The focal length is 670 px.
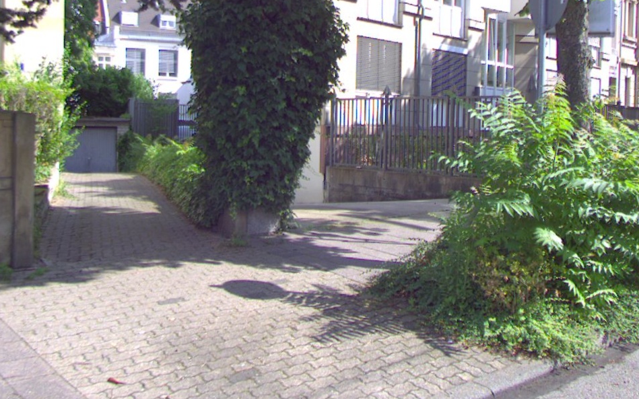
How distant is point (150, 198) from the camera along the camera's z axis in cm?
1152

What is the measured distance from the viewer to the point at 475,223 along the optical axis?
227 inches

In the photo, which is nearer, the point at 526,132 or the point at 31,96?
the point at 526,132

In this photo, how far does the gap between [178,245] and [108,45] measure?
49920 millimetres

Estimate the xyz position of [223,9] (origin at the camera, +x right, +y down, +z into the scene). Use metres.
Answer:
(-1.07, -2.05, 7.30)

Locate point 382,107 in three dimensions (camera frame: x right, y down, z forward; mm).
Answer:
(1559, -2184, 16433)

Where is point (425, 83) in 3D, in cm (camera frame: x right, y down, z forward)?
(333, -353, 2099)

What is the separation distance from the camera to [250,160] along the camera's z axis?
7.72 m

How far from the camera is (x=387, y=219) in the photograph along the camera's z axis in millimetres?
9800

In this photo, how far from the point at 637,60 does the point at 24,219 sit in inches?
1357

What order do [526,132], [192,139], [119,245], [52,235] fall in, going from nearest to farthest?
[526,132]
[119,245]
[52,235]
[192,139]

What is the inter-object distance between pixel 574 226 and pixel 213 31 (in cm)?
431

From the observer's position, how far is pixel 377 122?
1955cm

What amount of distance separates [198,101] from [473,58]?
16657 millimetres

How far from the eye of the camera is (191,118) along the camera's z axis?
806 cm

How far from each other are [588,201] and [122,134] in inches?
1034

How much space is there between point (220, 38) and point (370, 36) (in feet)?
39.4

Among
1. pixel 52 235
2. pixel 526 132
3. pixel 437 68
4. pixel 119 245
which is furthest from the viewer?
pixel 437 68

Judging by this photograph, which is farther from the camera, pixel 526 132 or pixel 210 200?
pixel 210 200

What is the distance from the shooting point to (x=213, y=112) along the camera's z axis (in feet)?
24.7

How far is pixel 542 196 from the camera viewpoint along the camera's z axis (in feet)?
17.2

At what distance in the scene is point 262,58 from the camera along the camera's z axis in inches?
293

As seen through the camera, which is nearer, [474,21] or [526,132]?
[526,132]
